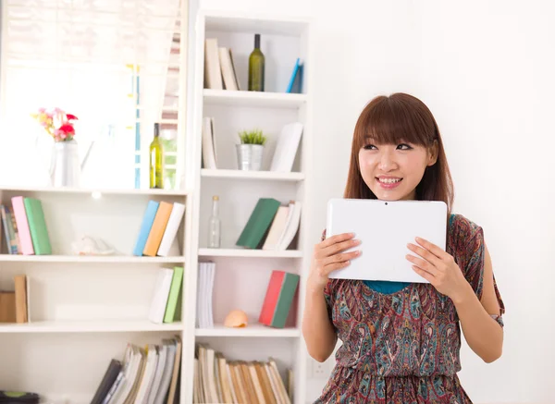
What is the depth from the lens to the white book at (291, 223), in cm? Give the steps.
Edge pixels: (299, 202), (283, 250)
Actual size across the line of sight ≈ 21.5 cm
Size in pixels = √((299 − 283)² + (250 − 202)²) = 51 px
Focal length ≈ 650 px
Depth = focal length × actual size ÷ size in pixels = 650 × 21.5 ÷ 51 = 274.0 cm
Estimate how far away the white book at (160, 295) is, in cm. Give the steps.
Edge pixels: (166, 268), (154, 323)
Actual size across the line of sight ≈ 23.5 cm
Size in pixels = √((166 − 154)² + (323 − 268)²) = 56 px
Depth = focal length × actual size ÷ size in pixels = 650 × 23.5 ÷ 56 = 272.8 cm
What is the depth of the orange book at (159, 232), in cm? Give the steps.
Edge pixels: (167, 202), (148, 256)
Actual size across the line of sight ≈ 24.0 cm
Size in pixels = √((167 − 148)² + (256 − 202)²) = 57 px
Depth = focal length × actual size ÷ size in pixels = 650 × 24.0 ÷ 57 = 273.7 cm
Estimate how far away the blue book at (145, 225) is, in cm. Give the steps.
Edge pixels: (154, 200), (136, 255)
Actual size across the line of sight ≈ 24.4 cm
Size in pixels = √((154 − 136)² + (255 − 200)²) = 58 px
Depth = focal length × actual size ÷ size in pixels = 650 × 24.4 ÷ 58 = 273.4 cm
